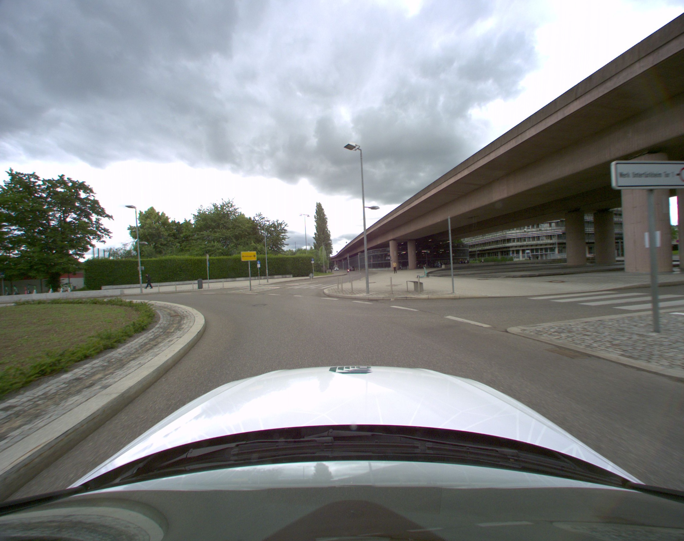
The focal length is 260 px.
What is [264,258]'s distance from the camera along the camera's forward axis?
141 feet

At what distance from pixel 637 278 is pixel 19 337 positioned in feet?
79.9

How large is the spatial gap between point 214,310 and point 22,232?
1416 inches

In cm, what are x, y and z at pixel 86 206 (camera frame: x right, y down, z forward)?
(-3622, -861, 3559)

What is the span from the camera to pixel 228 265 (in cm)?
4003

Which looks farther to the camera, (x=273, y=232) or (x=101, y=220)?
(x=273, y=232)

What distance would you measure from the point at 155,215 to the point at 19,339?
164ft

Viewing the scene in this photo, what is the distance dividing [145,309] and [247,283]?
25608mm

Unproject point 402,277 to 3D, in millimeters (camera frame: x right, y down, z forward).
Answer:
(6140, 922, 28133)

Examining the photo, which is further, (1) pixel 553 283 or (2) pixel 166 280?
(2) pixel 166 280

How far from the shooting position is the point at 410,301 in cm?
1154

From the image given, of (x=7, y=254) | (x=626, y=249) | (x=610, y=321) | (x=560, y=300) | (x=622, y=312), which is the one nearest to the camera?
(x=610, y=321)

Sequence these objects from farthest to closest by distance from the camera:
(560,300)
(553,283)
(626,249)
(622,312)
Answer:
1. (626,249)
2. (553,283)
3. (560,300)
4. (622,312)

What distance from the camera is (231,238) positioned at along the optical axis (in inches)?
1776

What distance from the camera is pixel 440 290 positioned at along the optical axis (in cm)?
1339

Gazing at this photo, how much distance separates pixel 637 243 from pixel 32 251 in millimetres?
58888

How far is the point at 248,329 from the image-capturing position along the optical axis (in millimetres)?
7144

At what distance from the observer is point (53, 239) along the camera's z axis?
29.9 m

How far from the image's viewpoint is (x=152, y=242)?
45758 mm

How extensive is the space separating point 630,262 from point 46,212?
54.1 metres

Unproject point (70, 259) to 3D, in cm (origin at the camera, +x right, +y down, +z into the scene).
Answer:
(-3328, -120, 3088)

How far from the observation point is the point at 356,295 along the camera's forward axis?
46.4ft
